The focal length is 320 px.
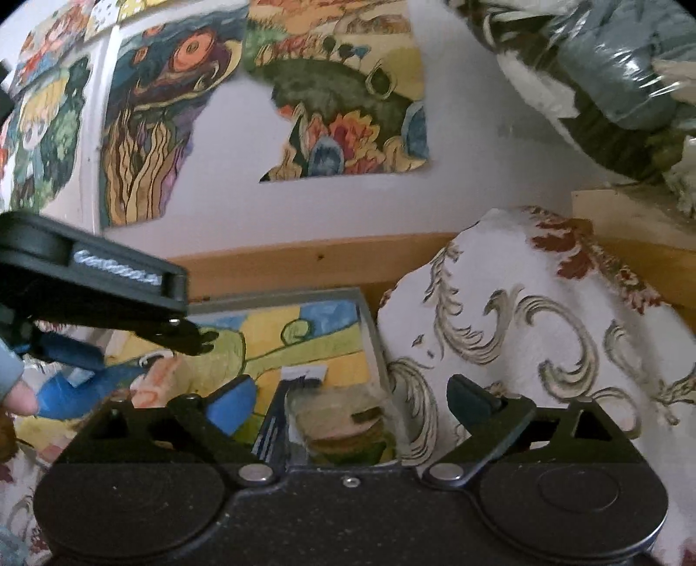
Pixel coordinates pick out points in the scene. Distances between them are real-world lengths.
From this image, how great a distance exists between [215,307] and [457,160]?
389 mm

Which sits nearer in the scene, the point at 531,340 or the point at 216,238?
the point at 531,340

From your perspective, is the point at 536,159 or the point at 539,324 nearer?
the point at 539,324

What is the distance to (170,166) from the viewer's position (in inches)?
15.78

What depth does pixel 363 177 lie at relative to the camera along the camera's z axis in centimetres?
42.6

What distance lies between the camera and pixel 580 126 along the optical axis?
0.239 metres

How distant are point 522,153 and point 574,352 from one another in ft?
1.327

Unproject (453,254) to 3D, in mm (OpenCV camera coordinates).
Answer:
(92, -42, 283)

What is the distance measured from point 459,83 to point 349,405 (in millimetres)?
474

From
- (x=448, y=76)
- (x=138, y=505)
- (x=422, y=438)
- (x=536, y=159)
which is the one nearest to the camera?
(x=138, y=505)

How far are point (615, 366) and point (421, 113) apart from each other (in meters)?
0.414

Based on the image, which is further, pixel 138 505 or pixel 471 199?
pixel 471 199

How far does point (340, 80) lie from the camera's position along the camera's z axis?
0.388 metres

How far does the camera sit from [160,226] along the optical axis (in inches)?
16.53

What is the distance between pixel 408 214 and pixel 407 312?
20.5 cm

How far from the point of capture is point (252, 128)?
0.400 metres

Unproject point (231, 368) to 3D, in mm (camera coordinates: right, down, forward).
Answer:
(-122, 69, 309)

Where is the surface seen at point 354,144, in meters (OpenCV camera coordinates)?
(0.004, -0.215, 0.416)

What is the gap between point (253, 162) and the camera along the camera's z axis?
412 millimetres

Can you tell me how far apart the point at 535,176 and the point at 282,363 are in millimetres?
460

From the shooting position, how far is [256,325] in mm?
367

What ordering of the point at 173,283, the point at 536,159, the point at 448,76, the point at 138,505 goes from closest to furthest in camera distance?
the point at 138,505 → the point at 173,283 → the point at 448,76 → the point at 536,159

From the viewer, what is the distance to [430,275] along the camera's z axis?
0.944 feet
